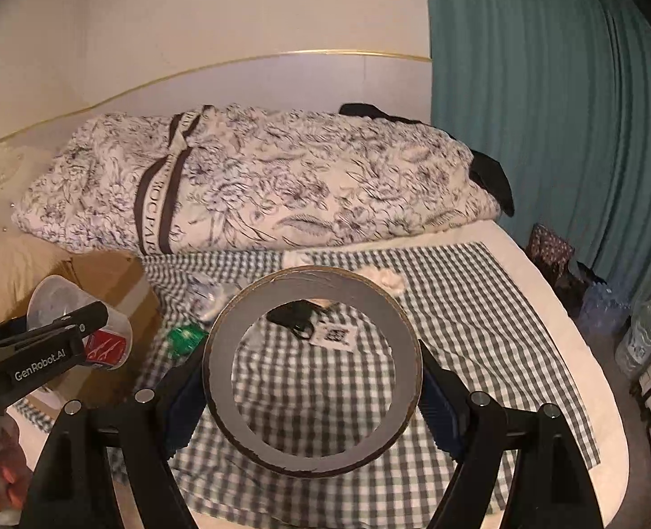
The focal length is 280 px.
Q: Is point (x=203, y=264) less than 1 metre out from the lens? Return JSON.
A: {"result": true}
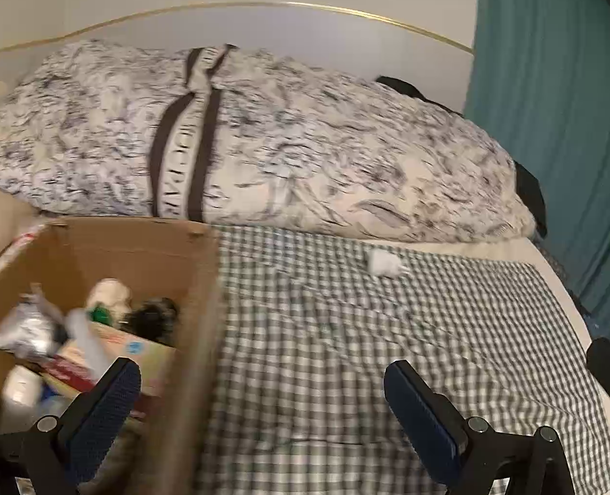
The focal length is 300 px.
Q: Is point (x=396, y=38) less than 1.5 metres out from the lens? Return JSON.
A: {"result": true}
